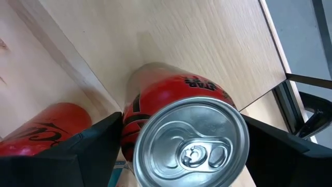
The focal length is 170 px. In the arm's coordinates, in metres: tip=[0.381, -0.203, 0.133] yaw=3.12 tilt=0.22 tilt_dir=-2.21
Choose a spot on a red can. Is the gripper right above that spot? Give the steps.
Red can: pixel (181, 130)
Where the gripper would land: (181, 121)
Error right in the picture ≈ -0.007 m
Error up in the picture ≈ 0.007 m (measured parallel to the ground, though from here the point appears below the landing spot)
Picture right, in the arm's axes = (cos(yaw), sin(yaw)) = (cos(3.12), sin(3.12)) = (-1.000, 0.022)
Picture up, in the arm's axes = (-sin(yaw), cos(yaw)) = (-0.022, -1.000)
Move = error right · picture right + error up · picture up = -0.007 · (-1.000, 0.022) + 0.007 · (-0.022, -1.000) = (0.007, -0.007) m
Target = tip + move = (0.381, -0.203) + (0.007, -0.007) = (0.388, -0.210) m
Length of the move = √(0.007² + (-0.007)²) = 0.010 m
Lined up (within 0.02 m)? 0.010 < 0.02, so yes
